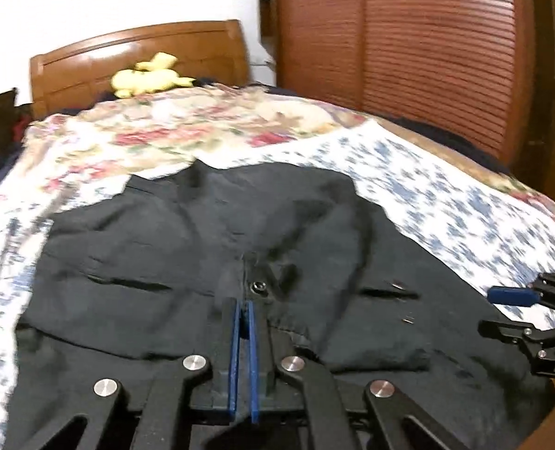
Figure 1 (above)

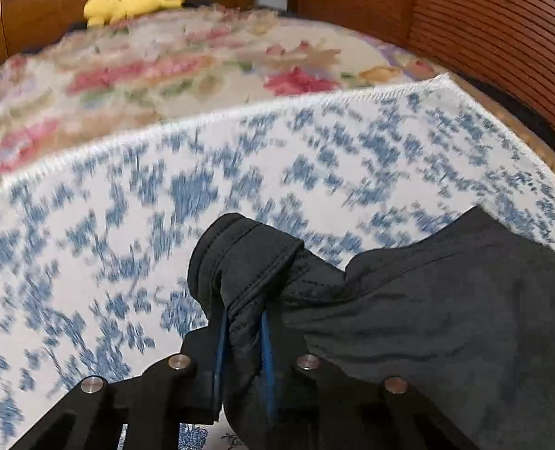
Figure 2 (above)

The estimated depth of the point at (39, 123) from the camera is 15in.
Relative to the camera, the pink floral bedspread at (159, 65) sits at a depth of 22in.
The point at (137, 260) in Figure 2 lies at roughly 8in from the camera.
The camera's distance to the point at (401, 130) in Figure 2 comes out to 14in.
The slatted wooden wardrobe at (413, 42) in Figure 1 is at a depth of 30in.
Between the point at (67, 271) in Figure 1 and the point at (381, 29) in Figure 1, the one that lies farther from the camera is the point at (381, 29) in Figure 1.
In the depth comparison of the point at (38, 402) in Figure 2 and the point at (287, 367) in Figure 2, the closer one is the point at (287, 367) in Figure 2.
